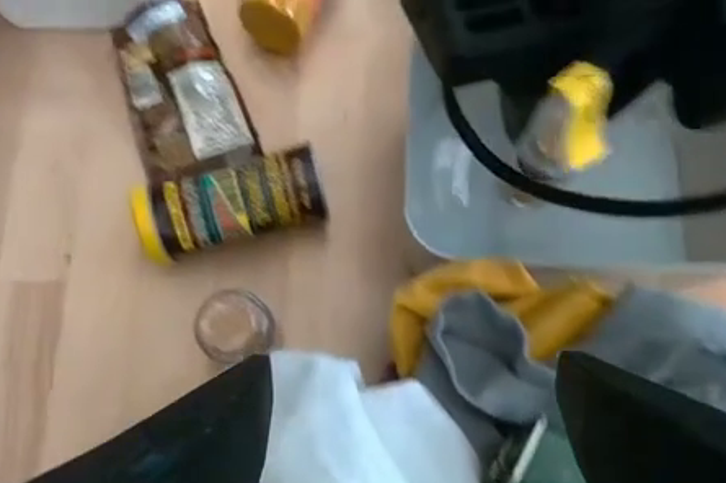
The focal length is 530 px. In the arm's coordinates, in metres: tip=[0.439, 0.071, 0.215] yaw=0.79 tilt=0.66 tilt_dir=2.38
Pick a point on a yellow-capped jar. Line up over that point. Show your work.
Yellow-capped jar: pixel (230, 204)
Going straight down, the gripper lands at: (388, 416)
Error right in the picture ≈ -0.086 m
Error up in the picture ≈ 0.121 m
Picture right, in the arm's axes = (cos(yaw), sin(yaw)) = (cos(0.79), sin(0.79)) = (0.704, 0.710)
Picture up, in the arm's axes = (-sin(yaw), cos(yaw)) = (-0.710, 0.704)
Move = error right × picture right + error up × picture up = -0.086 × (0.704, 0.710) + 0.121 × (-0.710, 0.704) = (-0.146, 0.024) m
Goal = tip + move = (0.439, 0.071) + (-0.146, 0.024) = (0.293, 0.095) m
Distance to move = √((-0.146)² + 0.024²) = 0.148 m
Lined up before the move (within 0.02 m)? 0.148 ≥ 0.02, so no
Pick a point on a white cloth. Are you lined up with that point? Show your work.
White cloth: pixel (361, 464)
Going straight down, the gripper lands at: (388, 416)
Error right in the picture ≈ -0.011 m
Error up in the picture ≈ -0.018 m
Picture right, in the arm's axes = (cos(yaw), sin(yaw)) = (cos(0.79), sin(0.79)) = (0.704, 0.710)
Picture up, in the arm's axes = (-sin(yaw), cos(yaw)) = (-0.710, 0.704)
Move = error right × picture right + error up × picture up = -0.011 × (0.704, 0.710) + (-0.018) × (-0.710, 0.704) = (0.005, -0.020) m
Goal = tip + move = (0.439, 0.071) + (0.005, -0.020) = (0.444, 0.051) m
Distance to move = √(0.005² + (-0.020)²) = 0.021 m
Lined up (within 0.02 m)? 0.021 ≥ 0.02, so no
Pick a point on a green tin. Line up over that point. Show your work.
Green tin: pixel (540, 472)
Going straight down, the gripper lands at: (388, 416)
Error right in the picture ≈ 0.051 m
Error up in the picture ≈ -0.020 m
Picture right, in the arm's axes = (cos(yaw), sin(yaw)) = (cos(0.79), sin(0.79)) = (0.704, 0.710)
Picture up, in the arm's axes = (-sin(yaw), cos(yaw)) = (-0.710, 0.704)
Move = error right × picture right + error up × picture up = 0.051 × (0.704, 0.710) + (-0.020) × (-0.710, 0.704) = (0.050, 0.022) m
Goal = tip + move = (0.439, 0.071) + (0.050, 0.022) = (0.489, 0.093) m
Distance to move = √(0.050² + 0.022²) = 0.055 m
Lined up before the move (within 0.02 m)? 0.055 ≥ 0.02, so no
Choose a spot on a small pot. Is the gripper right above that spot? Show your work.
Small pot: pixel (234, 322)
Going straight down, the gripper lands at: (388, 416)
Error right in the picture ≈ -0.077 m
Error up in the picture ≈ 0.051 m
Picture right, in the arm's axes = (cos(yaw), sin(yaw)) = (cos(0.79), sin(0.79)) = (0.704, 0.710)
Picture up, in the arm's axes = (-sin(yaw), cos(yaw)) = (-0.710, 0.704)
Move = error right × picture right + error up × picture up = -0.077 × (0.704, 0.710) + 0.051 × (-0.710, 0.704) = (-0.090, -0.019) m
Goal = tip + move = (0.439, 0.071) + (-0.090, -0.019) = (0.349, 0.052) m
Distance to move = √((-0.090)² + (-0.019)²) = 0.092 m
Lined up (within 0.02 m)? 0.092 ≥ 0.02, so no
